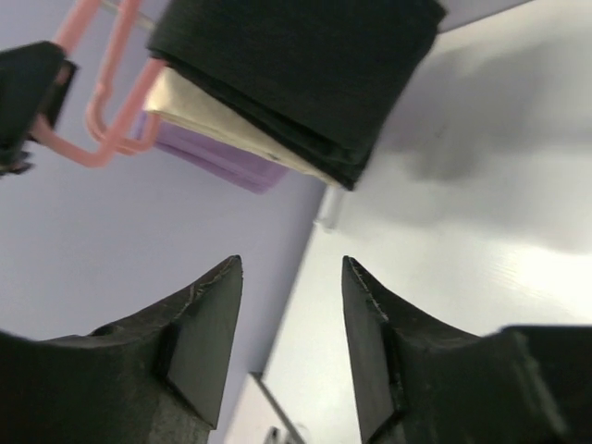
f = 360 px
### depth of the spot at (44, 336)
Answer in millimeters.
The camera is 597 millimeters from the spot at (44, 336).

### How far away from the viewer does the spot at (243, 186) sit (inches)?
21.8 inches, roughly.

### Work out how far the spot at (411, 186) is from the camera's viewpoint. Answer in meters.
0.541 meters, roughly.

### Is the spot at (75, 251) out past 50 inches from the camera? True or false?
false

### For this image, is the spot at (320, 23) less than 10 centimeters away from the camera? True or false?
false

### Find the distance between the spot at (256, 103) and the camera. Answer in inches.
Depth: 11.8 inches.

